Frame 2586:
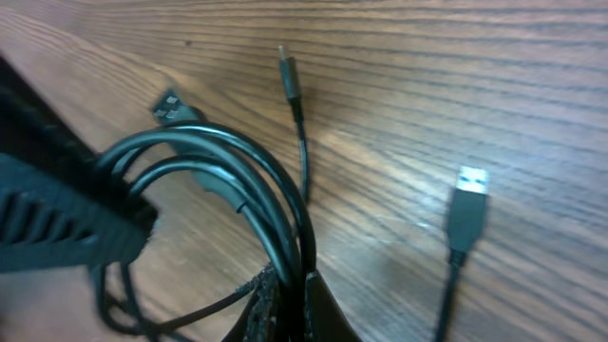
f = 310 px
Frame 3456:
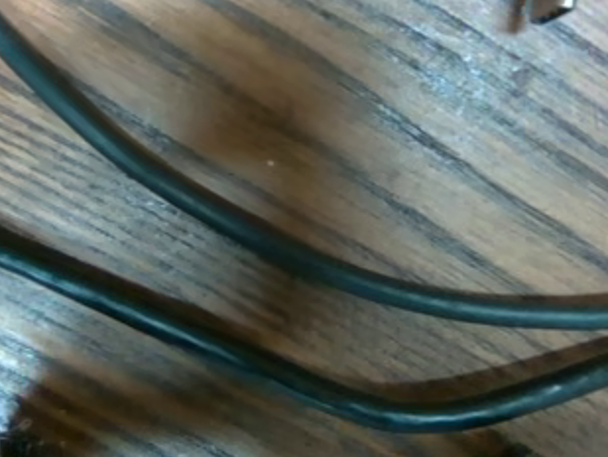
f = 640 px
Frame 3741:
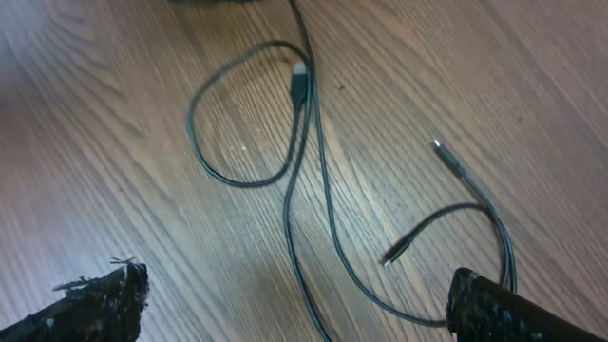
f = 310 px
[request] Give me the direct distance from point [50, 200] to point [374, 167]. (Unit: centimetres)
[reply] 30.5 cm
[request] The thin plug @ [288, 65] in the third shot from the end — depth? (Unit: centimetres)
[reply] 18.7 cm
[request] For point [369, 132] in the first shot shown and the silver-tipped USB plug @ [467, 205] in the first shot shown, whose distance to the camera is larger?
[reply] point [369, 132] in the first shot shown
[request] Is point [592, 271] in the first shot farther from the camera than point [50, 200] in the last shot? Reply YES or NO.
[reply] NO
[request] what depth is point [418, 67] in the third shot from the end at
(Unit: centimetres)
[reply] 17.3 cm
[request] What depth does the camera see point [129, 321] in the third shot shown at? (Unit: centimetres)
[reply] 8.6 cm
